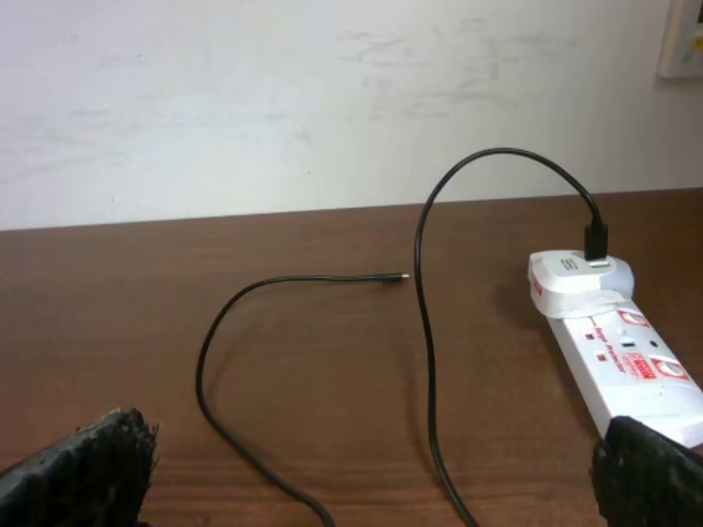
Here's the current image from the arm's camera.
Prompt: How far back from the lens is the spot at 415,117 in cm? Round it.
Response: 56 cm

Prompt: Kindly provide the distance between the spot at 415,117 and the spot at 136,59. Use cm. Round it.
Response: 33 cm

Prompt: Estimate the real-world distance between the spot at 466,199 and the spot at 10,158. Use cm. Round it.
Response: 58 cm

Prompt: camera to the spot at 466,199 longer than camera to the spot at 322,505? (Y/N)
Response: Y

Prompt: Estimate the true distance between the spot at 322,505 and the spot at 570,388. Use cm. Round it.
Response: 18 cm

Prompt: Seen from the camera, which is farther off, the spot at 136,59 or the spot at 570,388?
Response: the spot at 136,59

